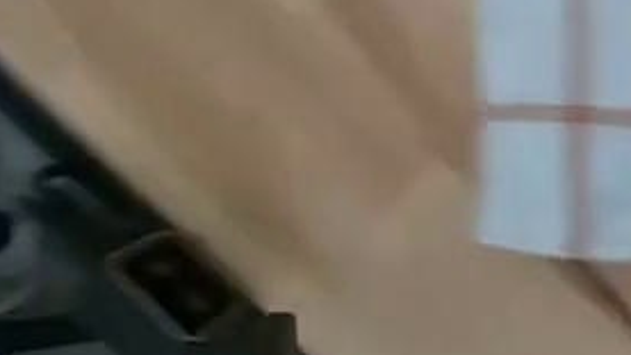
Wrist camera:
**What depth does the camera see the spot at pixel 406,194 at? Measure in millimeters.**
274 mm

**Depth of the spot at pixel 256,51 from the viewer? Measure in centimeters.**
28.3 cm

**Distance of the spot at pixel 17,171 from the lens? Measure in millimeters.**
323 mm

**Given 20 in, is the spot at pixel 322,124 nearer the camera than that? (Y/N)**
Y

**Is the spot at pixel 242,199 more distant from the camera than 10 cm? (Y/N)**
Y

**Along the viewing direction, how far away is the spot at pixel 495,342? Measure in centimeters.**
26.4 cm

